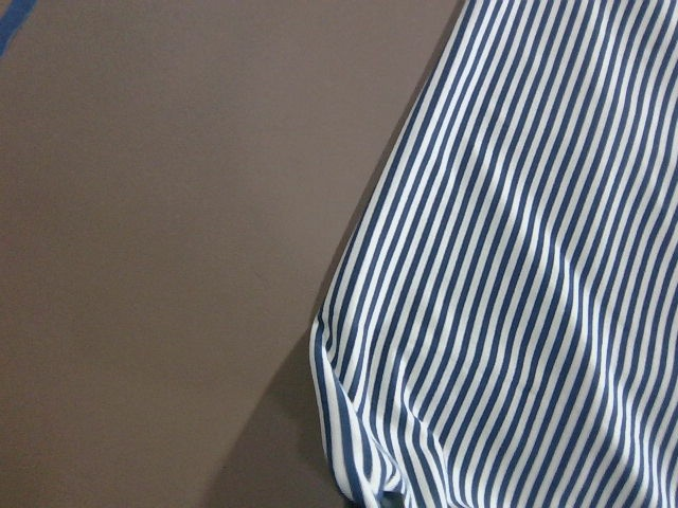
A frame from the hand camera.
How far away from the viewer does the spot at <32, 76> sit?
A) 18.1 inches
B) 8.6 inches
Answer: B
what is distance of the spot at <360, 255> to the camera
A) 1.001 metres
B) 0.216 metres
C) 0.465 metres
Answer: B
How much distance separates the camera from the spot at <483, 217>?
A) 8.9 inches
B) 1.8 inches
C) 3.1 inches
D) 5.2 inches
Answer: A
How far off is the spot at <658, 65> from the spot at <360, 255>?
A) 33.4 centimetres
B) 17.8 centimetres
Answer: B
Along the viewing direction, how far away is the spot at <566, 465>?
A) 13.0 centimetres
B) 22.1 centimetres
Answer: B
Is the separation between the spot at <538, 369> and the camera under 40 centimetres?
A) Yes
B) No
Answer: A
